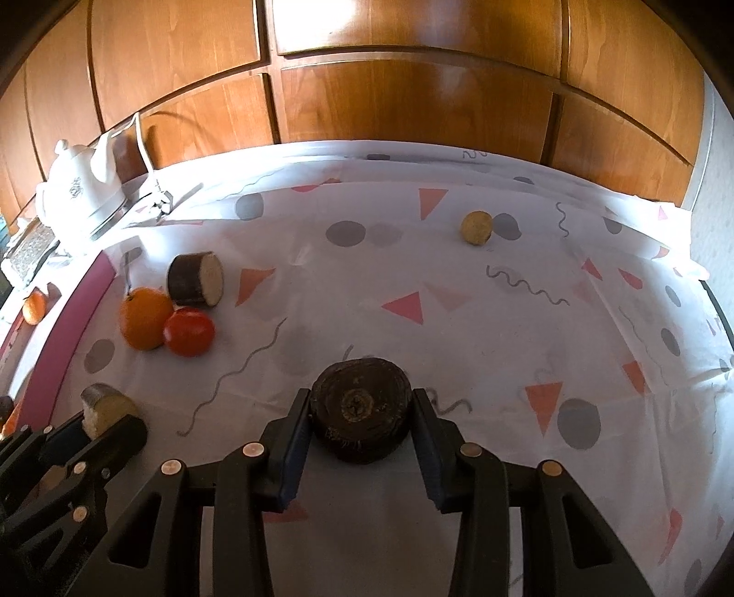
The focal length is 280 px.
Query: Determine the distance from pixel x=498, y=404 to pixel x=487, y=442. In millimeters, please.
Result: 21 millimetres
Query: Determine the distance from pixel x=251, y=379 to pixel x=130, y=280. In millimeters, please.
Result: 169 millimetres
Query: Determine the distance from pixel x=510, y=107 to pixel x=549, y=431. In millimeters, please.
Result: 376 millimetres
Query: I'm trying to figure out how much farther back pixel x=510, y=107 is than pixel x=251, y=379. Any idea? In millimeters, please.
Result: 116 millimetres
